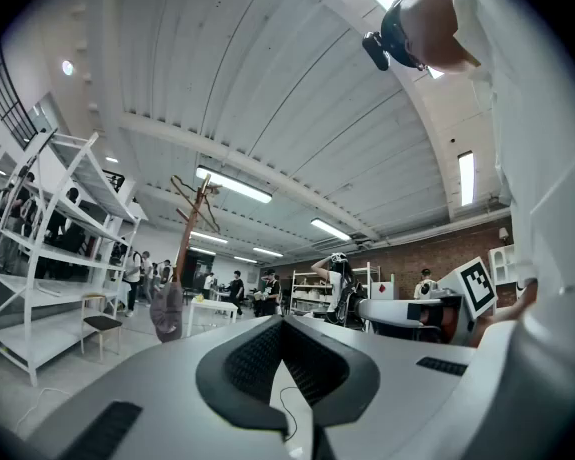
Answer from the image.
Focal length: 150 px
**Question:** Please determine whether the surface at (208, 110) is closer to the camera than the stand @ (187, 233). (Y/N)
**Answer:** N

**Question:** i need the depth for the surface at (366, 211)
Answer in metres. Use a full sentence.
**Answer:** In camera coordinates, the surface at (366, 211) has a depth of 3.147 m.

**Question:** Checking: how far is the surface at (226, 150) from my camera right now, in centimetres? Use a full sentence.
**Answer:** The surface at (226, 150) is at a depth of 194.6 cm.

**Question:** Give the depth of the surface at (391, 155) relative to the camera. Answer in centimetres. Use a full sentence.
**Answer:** The distance between the lens and the surface at (391, 155) is 178.3 cm.

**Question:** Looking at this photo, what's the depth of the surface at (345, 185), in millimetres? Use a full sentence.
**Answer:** The surface at (345, 185) appears at a camera distance of 2516 mm.

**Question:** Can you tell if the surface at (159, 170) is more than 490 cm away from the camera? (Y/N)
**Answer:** N

